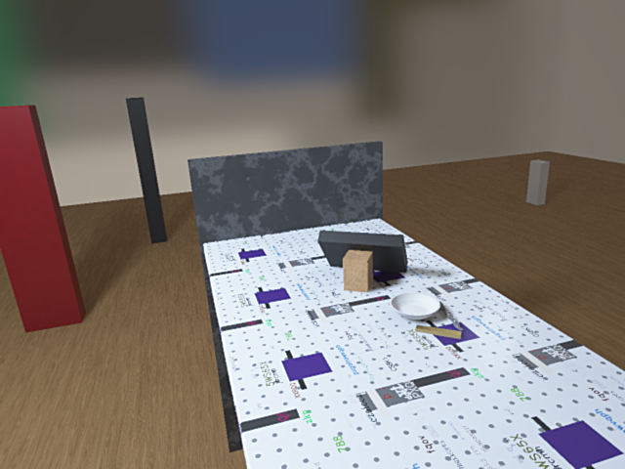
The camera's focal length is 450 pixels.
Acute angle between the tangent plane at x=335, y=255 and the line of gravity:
42°
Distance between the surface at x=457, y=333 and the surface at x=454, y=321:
1.4 inches
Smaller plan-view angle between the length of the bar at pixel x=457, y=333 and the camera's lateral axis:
23°
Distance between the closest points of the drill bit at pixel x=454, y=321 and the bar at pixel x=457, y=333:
0.3 inches
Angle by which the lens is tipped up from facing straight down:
71°
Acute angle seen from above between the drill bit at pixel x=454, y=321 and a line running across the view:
84°
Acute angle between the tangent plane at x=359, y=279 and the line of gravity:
0°
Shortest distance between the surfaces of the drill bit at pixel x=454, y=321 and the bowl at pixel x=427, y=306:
0.5 inches
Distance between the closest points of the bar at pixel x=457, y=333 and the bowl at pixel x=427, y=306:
0.5 inches
